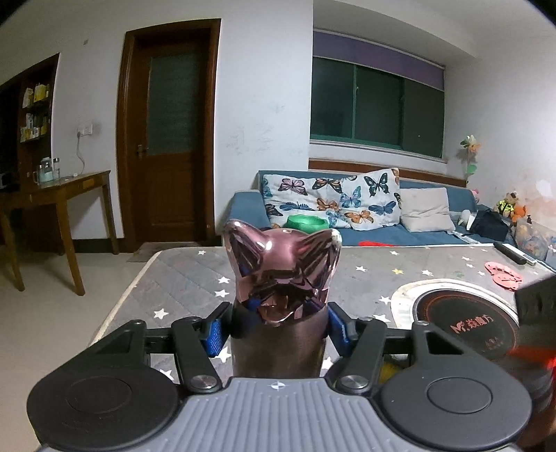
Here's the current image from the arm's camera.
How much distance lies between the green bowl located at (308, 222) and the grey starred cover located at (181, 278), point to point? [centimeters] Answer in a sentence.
It comes to 123 cm.
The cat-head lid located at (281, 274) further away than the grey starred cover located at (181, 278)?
No
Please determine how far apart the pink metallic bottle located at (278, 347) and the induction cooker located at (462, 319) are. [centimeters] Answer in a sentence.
They're about 43 cm apart.
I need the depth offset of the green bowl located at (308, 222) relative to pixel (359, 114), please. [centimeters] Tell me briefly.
Estimated -97 cm.
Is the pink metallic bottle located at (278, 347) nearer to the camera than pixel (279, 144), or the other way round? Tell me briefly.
The pink metallic bottle located at (278, 347).
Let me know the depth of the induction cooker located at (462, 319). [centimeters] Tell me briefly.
About 37 cm from the camera.
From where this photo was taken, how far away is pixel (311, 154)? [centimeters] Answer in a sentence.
The camera is 257 cm from pixel (311, 154).
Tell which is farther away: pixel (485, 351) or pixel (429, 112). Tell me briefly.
Pixel (429, 112).
